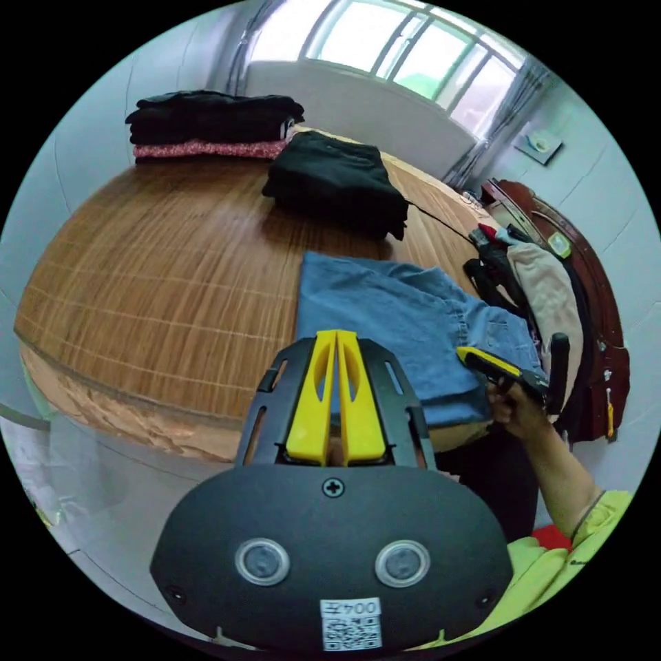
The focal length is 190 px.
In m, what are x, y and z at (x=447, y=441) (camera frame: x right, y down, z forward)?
(0.263, 0.238, 0.365)

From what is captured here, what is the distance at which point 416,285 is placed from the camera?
0.454 metres

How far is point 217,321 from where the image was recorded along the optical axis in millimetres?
290

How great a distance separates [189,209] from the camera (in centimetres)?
37.0

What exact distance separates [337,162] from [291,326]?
1.708ft

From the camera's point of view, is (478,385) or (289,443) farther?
(478,385)

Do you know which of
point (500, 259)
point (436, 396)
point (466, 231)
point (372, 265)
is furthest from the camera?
point (466, 231)

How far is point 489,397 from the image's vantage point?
36.1 cm

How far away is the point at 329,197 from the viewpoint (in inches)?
16.06

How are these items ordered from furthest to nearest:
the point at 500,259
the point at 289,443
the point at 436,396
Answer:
the point at 500,259 → the point at 436,396 → the point at 289,443

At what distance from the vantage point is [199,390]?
239 mm

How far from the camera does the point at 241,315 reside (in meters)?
0.309

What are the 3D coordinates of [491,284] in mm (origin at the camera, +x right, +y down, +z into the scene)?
(674, -222, 643)

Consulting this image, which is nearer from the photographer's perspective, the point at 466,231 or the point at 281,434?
the point at 281,434

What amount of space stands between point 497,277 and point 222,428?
110.4cm

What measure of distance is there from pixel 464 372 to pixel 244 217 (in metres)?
0.657

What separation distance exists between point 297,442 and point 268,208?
576mm

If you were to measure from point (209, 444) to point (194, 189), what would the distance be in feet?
2.282

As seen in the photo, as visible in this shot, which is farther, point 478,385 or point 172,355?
point 478,385

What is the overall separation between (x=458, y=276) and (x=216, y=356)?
770 millimetres

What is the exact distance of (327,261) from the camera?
0.358 metres

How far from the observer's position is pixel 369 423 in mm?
72

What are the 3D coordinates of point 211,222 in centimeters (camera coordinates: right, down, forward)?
(-29.7, -28.0, 37.3)
